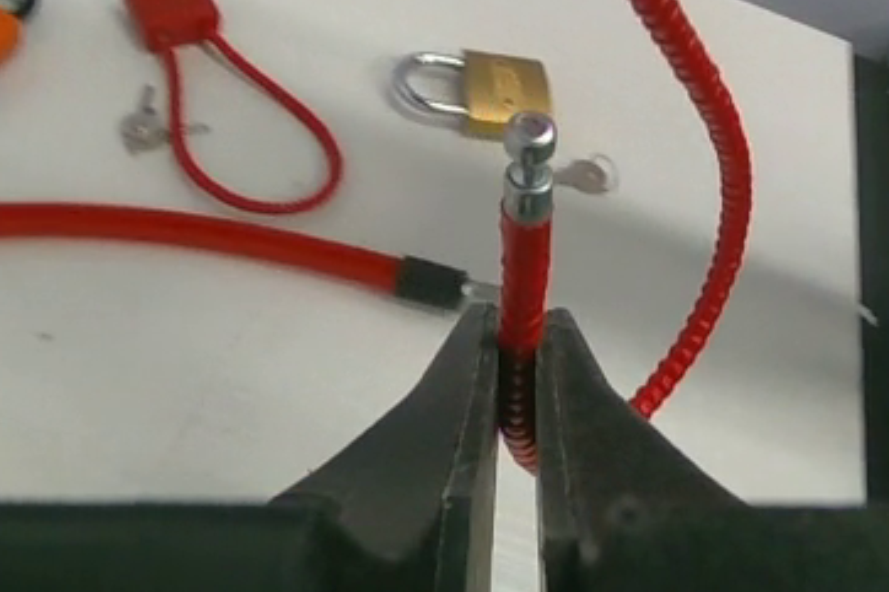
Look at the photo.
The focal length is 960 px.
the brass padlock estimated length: 7.0 cm
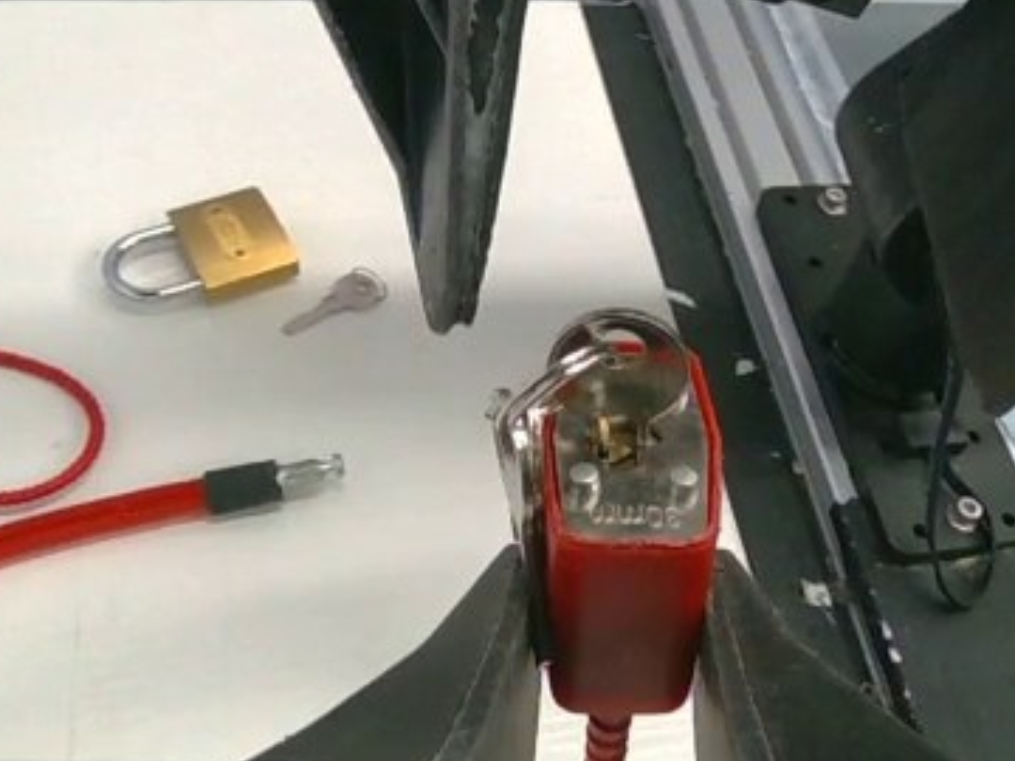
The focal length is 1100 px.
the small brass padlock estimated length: 7.2 cm
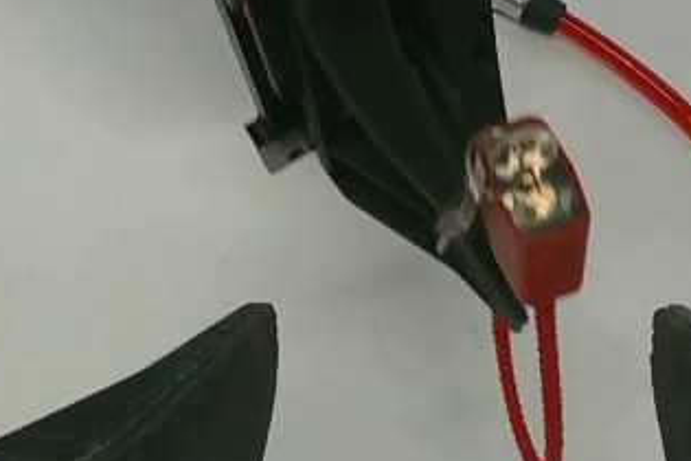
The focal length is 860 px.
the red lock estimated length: 4.3 cm
